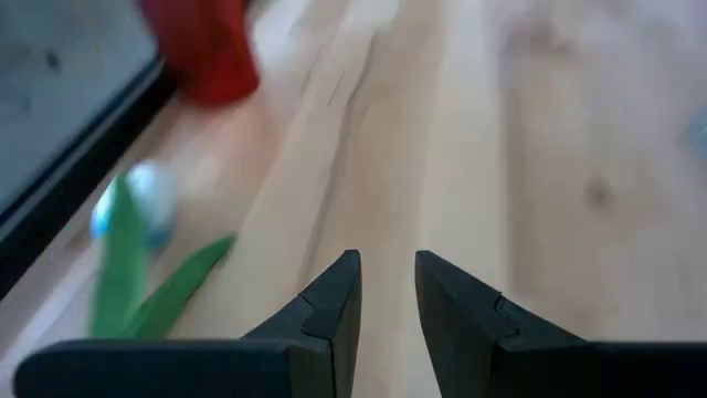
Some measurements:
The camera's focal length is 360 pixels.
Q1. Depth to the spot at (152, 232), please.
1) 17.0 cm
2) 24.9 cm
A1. 1) 17.0 cm

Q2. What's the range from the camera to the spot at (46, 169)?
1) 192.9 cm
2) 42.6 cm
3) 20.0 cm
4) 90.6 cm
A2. 3) 20.0 cm

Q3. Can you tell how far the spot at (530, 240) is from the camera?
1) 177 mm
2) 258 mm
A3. 1) 177 mm

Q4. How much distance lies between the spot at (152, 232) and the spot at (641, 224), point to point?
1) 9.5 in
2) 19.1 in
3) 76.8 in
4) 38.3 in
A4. 1) 9.5 in

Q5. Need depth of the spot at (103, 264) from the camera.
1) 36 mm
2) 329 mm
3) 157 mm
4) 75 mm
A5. 3) 157 mm

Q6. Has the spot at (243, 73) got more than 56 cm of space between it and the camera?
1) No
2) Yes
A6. 1) No

